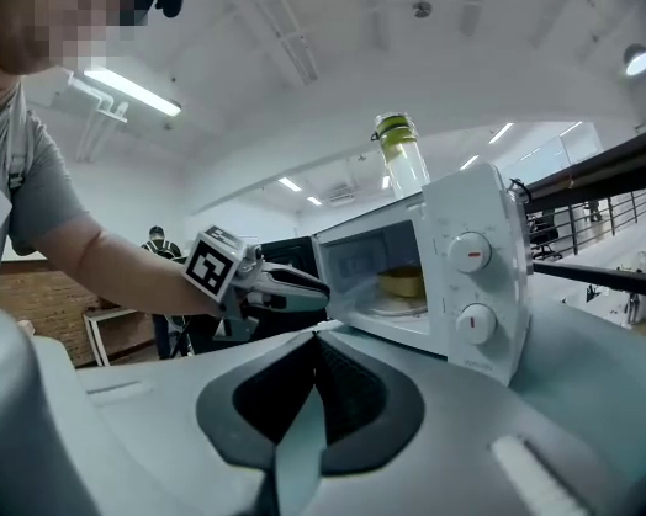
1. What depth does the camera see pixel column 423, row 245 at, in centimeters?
25.0 centimeters
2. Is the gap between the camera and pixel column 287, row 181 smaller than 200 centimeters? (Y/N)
N
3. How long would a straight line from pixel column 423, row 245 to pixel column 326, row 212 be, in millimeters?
6098 millimeters
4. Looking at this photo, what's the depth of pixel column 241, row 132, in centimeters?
254.1 centimeters
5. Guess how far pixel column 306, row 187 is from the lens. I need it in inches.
206.5 inches
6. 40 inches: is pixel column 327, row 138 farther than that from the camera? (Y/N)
Y
